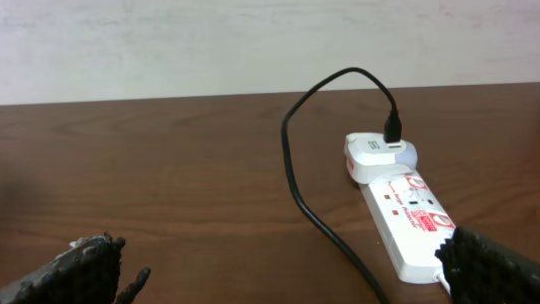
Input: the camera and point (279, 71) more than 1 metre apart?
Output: no
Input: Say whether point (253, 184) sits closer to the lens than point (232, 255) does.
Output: no
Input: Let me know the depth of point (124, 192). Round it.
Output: 0.39 metres
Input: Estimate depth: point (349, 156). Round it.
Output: 0.35 metres
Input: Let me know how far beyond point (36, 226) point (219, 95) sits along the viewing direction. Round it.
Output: 0.27 metres
